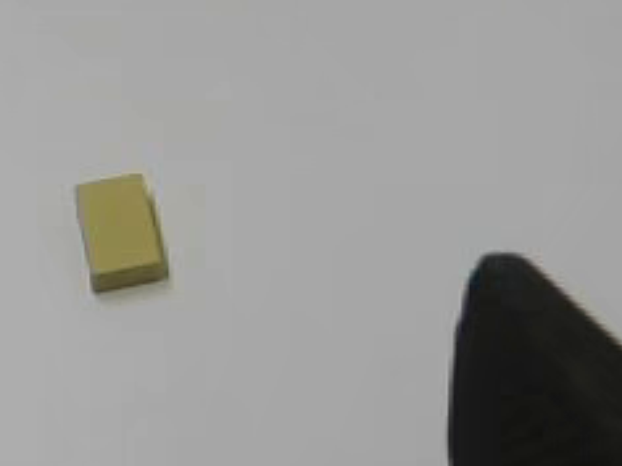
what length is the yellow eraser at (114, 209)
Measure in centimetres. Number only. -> 3.2
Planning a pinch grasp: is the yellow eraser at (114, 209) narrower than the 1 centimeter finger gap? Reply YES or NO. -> NO
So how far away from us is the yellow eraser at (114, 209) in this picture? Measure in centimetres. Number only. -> 38.0
